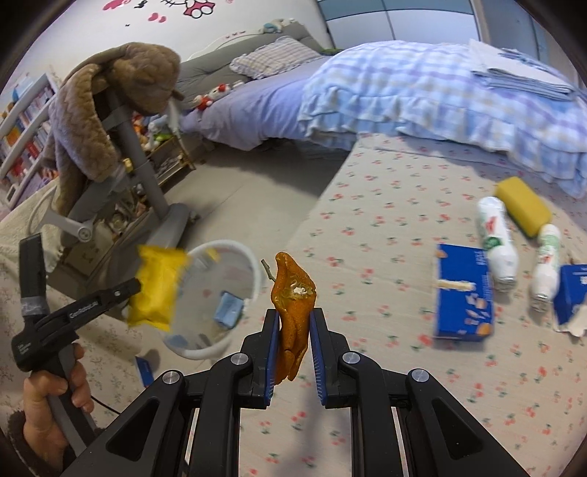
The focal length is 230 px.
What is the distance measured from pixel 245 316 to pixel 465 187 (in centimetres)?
34.4

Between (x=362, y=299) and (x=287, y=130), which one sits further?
(x=287, y=130)

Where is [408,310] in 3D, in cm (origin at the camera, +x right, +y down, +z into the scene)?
(10.7, 5.0, 19.1)

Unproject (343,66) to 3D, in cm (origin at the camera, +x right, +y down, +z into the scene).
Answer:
(10.5, -41.7, 35.1)

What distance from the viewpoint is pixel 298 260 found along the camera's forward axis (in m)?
0.268

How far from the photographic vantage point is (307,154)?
961 mm

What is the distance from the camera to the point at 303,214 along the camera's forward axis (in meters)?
0.787

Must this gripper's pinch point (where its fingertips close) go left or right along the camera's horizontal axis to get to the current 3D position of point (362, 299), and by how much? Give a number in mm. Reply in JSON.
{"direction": "right", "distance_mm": 65}

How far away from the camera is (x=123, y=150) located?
2.161 ft

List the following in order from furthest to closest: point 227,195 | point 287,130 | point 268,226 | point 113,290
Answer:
point 227,195 → point 268,226 → point 287,130 → point 113,290

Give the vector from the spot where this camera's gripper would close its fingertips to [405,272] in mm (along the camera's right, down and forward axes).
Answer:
(113, -22, 85)

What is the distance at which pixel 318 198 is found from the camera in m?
0.814

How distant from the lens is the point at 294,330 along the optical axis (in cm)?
10.4

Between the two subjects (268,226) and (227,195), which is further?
(227,195)

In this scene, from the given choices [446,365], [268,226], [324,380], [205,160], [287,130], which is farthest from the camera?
[205,160]

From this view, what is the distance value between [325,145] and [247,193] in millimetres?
517

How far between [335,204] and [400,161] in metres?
0.142

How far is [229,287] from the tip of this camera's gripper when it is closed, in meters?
0.333

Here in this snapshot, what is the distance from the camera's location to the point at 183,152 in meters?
1.417

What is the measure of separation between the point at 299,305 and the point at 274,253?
2.018 feet

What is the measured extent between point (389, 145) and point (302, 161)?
73.0 cm

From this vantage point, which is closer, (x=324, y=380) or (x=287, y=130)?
(x=324, y=380)

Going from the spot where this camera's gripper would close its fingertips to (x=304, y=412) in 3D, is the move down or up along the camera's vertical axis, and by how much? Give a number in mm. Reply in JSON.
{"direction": "down", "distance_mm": 99}

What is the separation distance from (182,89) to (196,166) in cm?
62.9

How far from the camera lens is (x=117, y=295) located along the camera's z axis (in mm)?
174

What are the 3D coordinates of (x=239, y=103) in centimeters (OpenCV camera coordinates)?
(-24.5, -68.3, 80.6)

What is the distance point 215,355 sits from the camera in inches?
9.30
